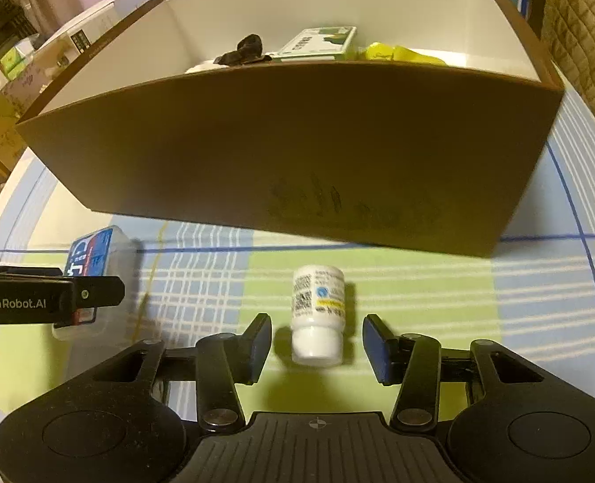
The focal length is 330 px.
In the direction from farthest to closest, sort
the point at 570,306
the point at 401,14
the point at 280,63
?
the point at 401,14, the point at 570,306, the point at 280,63

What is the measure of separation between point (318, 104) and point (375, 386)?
0.132 metres

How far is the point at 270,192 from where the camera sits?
0.172 m

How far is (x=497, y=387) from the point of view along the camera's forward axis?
0.194 feet

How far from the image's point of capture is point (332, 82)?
10.2cm

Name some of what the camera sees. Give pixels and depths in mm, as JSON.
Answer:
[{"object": "box", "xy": [296, 149], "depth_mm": 138}, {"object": "yellow packet", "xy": [384, 53], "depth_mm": 276}, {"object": "small white pill bottle", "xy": [318, 317], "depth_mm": 147}, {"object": "green carton", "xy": [318, 43], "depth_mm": 241}]

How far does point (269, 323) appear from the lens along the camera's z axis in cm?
15.0

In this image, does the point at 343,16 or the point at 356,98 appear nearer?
the point at 356,98

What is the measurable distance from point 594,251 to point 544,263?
1.76 inches

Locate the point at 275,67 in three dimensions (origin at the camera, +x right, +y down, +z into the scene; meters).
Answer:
(-0.008, -0.060, 0.103)

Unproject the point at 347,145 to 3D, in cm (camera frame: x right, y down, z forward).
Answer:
(2.0, -3.8, 12.7)

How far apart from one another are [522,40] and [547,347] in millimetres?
155

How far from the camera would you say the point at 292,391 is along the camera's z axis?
0.523 ft

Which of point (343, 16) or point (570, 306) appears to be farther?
point (343, 16)

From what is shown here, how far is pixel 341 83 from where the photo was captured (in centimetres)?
10.1

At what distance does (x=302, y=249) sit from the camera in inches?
7.97

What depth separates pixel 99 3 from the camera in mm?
367

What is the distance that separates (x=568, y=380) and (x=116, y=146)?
28.7 centimetres
